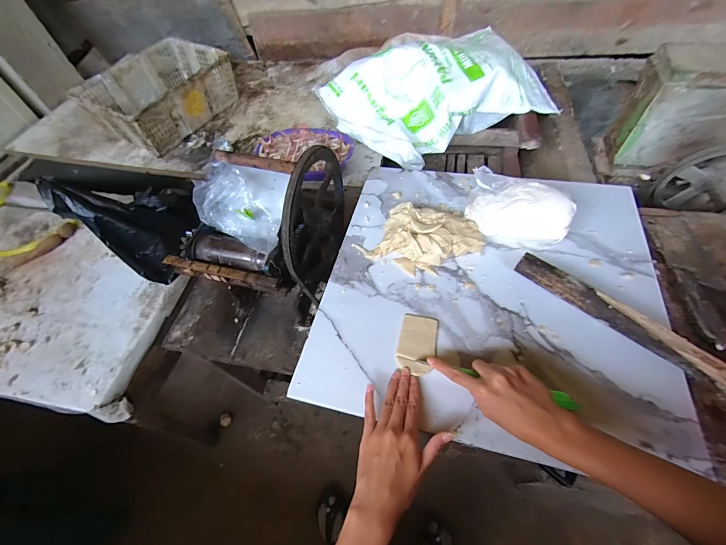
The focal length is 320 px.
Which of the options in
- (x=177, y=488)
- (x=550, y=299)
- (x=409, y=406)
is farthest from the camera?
(x=177, y=488)

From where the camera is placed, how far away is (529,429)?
340mm

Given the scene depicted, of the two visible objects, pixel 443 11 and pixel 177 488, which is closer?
pixel 177 488

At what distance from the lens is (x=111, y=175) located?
1.42 m

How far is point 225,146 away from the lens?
3.502 ft

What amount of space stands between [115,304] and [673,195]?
147.4 cm

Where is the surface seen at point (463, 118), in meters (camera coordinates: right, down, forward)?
(0.308, -0.474, 0.986)

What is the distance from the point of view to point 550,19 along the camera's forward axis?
127.2cm

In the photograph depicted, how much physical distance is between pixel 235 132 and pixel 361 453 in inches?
46.59

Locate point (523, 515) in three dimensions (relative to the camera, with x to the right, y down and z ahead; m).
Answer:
(0.505, 0.764, 1.008)

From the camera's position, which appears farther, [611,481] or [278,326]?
[278,326]

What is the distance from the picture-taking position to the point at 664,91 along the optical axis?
0.71 meters

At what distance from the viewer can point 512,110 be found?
98.6cm

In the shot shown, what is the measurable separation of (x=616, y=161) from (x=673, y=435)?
30.03 inches

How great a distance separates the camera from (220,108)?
1.28 meters

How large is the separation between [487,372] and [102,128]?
59.57 inches

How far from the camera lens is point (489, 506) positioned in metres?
1.06

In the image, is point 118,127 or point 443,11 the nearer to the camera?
point 118,127

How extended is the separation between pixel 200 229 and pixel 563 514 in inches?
52.51

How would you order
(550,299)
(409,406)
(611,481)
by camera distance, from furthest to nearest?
(550,299) > (409,406) > (611,481)

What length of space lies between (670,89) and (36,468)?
1.95 metres

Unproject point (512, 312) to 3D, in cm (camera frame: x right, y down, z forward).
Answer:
(22.2, 6.0, 47.4)

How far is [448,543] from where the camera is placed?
940 mm
